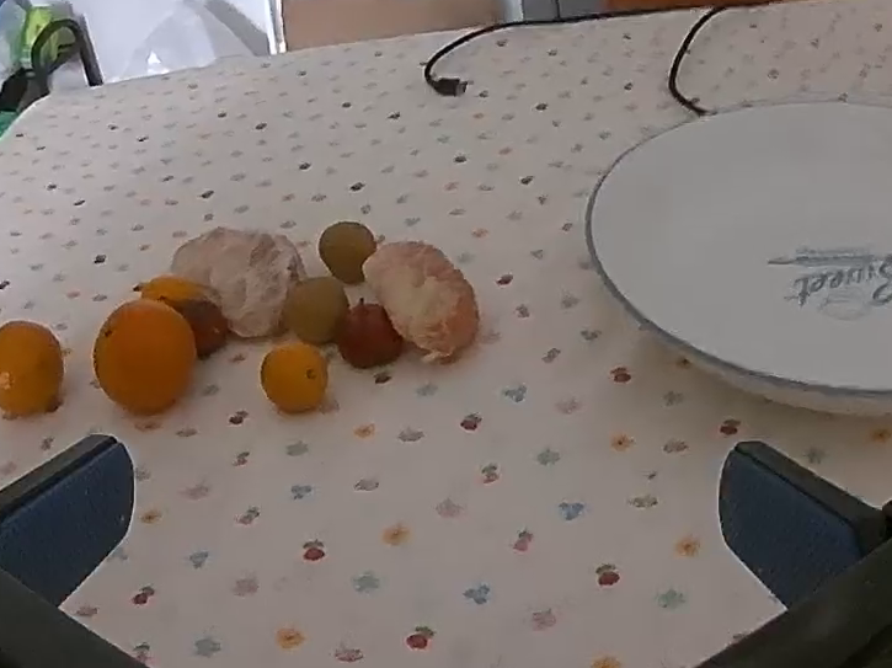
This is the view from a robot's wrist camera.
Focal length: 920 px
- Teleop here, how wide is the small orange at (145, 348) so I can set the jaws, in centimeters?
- 4 centimeters
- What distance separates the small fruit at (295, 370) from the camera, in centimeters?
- 33 centimeters
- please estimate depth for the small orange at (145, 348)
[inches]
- 13 inches
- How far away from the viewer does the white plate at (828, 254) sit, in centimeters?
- 35 centimeters
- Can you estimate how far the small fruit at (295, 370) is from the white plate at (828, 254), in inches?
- 9 inches
